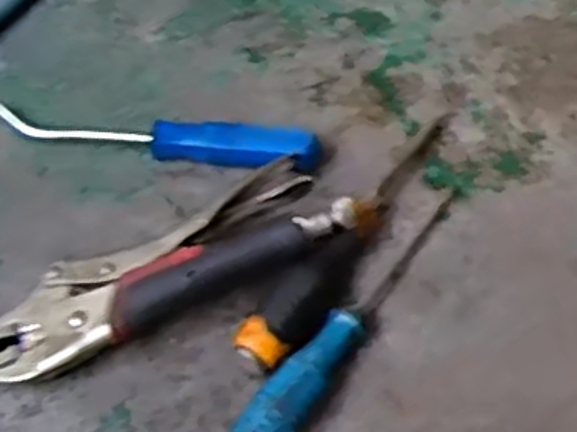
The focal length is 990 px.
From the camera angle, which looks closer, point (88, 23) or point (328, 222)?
point (328, 222)

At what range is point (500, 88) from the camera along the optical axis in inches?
24.64

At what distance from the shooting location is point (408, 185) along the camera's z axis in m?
0.59

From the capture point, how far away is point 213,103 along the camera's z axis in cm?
62.6

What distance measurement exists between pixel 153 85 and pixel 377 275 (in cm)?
19.3

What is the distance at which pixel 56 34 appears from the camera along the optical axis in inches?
25.95

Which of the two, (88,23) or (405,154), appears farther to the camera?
(88,23)

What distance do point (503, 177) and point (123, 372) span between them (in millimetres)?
245

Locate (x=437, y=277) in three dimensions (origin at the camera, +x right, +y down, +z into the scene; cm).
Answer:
(8.5, 3.5, 56.2)

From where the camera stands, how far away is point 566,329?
54.6cm

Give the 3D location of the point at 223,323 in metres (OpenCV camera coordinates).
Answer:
(-0.035, 0.059, 0.557)

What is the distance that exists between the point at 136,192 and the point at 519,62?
25.8 centimetres

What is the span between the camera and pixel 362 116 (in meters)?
0.62

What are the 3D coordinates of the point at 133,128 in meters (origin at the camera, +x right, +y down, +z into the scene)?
(-0.093, -0.053, 0.614)

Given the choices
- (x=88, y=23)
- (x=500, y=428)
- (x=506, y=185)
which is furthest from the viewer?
(x=88, y=23)

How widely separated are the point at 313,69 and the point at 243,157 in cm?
9.1

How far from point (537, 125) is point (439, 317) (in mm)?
147

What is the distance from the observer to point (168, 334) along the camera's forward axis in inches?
21.81

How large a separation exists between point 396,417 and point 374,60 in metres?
0.24

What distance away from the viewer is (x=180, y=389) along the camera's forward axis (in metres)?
0.54

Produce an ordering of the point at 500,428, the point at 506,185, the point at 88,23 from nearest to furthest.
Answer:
the point at 500,428, the point at 506,185, the point at 88,23

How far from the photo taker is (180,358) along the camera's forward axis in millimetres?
548
